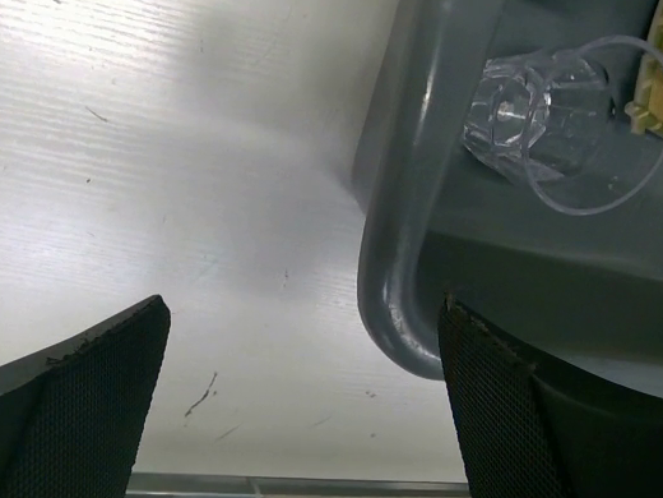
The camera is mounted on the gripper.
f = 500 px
Distance (the spot at <142, 233>, the cup at <550, 127>) (cm) = 27.3
estimated 3D distance, the spot at <615, 234> to the spot at <351, 106> (cm) = 23.3
the cup at <550, 127> depth (from camera) (cm) = 33.8
measured depth of the spot at <342, 317> (cm) = 35.2
the spot at <75, 68> distance from lens (cm) = 25.7
the spot at <142, 233> depth (from camera) (cm) = 29.6
